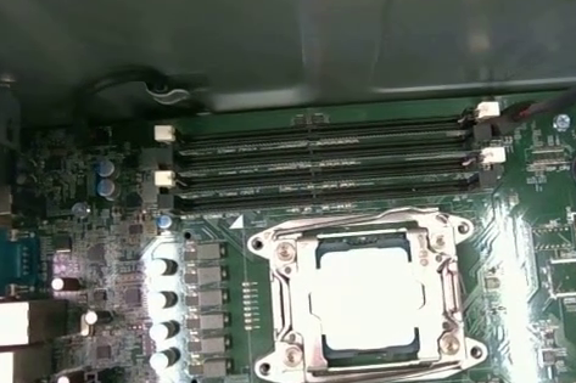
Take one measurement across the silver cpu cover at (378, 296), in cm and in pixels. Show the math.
Physical span ≈ 8.3 cm
Endpoints: (272, 305), (458, 290)
Apparent span = √((458 - 272)² + (305 - 290)²) = 187 px
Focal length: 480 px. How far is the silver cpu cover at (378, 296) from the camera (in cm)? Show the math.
Distance from the camera = focal length · physical span / apparent span = 480 · 8.3 / 187 = 21.3 cm
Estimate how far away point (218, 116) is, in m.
0.229
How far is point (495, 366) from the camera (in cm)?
21.5
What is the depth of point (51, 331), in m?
0.207
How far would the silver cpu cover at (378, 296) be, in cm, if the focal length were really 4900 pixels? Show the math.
Distance from the camera = focal length · physical span / apparent span = 4900 · 8.3 / 187 = 217.5 cm
